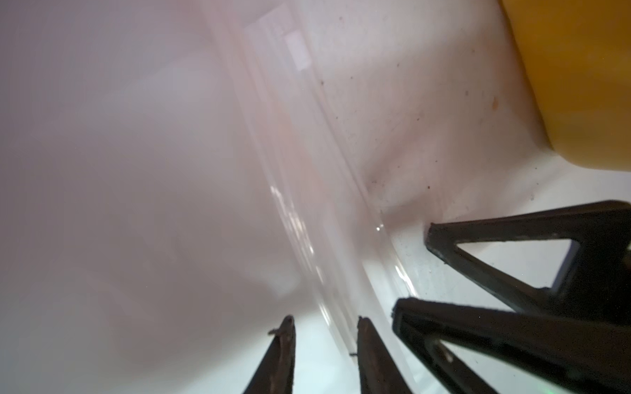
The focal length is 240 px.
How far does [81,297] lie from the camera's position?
0.260 feet

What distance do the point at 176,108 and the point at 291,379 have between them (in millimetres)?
96

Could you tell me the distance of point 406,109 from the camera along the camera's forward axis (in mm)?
115

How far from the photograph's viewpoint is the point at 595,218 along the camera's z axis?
93mm

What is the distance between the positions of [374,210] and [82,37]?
0.118 m

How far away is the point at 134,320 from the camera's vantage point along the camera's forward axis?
3.38 inches

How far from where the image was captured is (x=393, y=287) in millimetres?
128

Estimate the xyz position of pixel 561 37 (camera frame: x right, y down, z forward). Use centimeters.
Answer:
(13.0, -7.9, 11.8)

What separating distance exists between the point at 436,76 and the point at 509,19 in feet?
0.215

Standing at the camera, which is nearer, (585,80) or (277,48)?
(277,48)

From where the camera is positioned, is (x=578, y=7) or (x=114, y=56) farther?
(x=578, y=7)

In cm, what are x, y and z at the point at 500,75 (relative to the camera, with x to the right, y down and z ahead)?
(11.3, -6.9, 13.8)

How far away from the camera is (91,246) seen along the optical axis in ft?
0.257

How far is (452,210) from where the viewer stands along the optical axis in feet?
0.449

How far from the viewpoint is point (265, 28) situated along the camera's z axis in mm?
88

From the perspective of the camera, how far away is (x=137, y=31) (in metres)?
0.075

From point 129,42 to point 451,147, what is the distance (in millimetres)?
146

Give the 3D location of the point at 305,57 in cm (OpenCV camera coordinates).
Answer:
(-0.4, -5.2, 9.4)

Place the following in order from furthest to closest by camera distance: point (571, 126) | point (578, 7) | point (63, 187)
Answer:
point (571, 126), point (578, 7), point (63, 187)

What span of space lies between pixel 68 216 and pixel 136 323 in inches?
1.56

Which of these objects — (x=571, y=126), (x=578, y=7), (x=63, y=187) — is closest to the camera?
(x=63, y=187)

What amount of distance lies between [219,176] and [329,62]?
6.2 centimetres

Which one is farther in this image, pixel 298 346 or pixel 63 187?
pixel 298 346
